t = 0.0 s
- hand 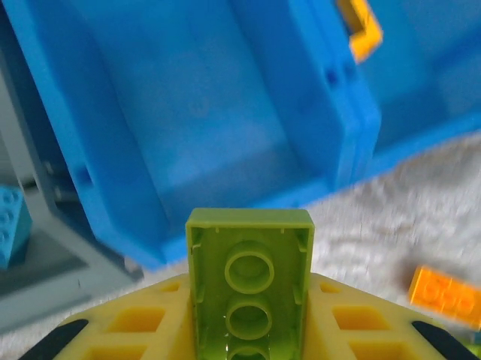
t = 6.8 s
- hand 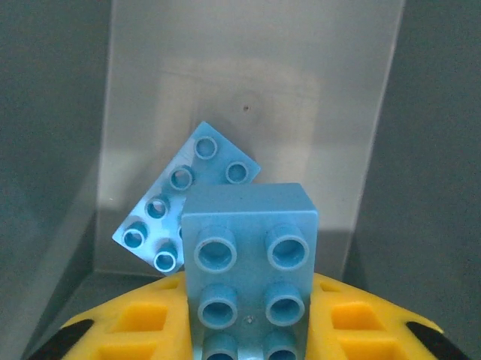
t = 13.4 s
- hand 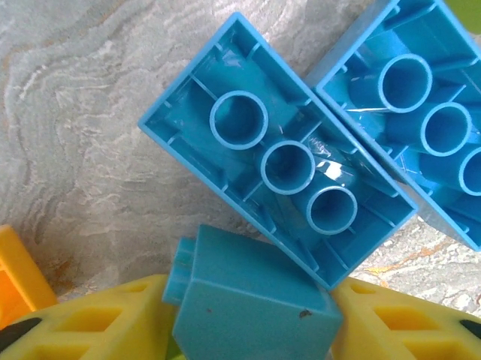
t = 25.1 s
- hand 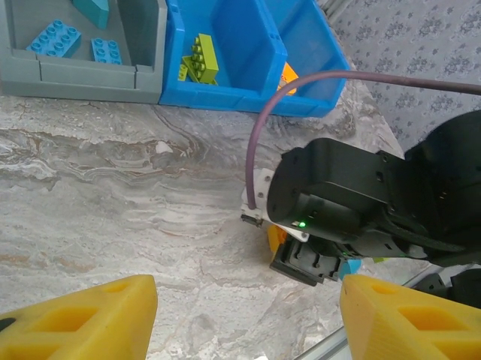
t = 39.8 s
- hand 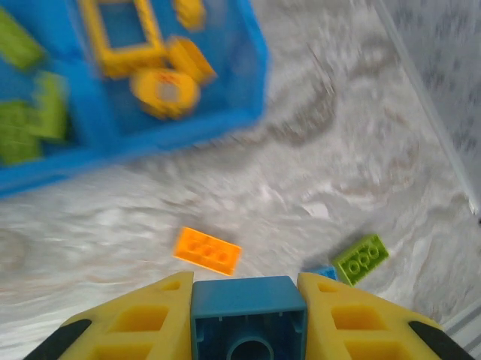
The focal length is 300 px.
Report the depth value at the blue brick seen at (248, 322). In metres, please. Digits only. 0.080
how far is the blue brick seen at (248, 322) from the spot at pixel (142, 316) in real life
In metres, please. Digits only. 0.028
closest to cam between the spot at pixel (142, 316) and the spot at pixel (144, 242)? spot at pixel (142, 316)
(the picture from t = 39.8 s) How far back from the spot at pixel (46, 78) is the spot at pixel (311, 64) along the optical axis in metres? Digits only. 0.117
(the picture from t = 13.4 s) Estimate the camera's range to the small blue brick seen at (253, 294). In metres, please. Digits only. 0.064
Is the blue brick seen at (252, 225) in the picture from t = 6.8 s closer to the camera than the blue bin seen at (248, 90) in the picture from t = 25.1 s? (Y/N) Y.
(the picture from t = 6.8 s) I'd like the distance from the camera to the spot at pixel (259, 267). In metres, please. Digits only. 0.070
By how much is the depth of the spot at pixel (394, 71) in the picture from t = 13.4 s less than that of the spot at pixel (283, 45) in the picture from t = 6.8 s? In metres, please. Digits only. 0.060
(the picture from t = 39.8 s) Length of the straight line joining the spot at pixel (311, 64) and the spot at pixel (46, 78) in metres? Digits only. 0.309
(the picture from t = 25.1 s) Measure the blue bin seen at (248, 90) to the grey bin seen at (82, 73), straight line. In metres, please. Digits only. 0.212
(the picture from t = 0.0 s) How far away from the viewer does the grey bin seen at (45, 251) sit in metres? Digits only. 0.251
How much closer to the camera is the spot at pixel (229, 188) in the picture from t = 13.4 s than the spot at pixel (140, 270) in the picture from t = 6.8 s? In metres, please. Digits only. 0.074
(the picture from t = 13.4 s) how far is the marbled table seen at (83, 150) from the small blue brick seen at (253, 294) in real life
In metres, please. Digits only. 0.063
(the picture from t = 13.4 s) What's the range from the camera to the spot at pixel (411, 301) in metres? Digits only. 0.071
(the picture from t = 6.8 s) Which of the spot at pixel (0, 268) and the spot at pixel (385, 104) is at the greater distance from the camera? spot at pixel (385, 104)
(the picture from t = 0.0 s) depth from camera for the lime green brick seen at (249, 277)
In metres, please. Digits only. 0.080
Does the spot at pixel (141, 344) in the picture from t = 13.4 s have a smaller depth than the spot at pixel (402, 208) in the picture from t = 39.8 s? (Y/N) Y.
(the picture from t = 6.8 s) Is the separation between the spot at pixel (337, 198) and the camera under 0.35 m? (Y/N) Y.
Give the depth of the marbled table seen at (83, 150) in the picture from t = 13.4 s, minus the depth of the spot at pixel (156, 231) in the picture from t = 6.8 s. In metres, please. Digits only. -0.039
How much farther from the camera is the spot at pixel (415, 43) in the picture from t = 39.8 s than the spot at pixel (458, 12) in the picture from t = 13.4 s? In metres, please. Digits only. 0.413
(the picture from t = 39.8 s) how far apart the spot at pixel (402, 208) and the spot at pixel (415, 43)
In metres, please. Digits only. 0.294
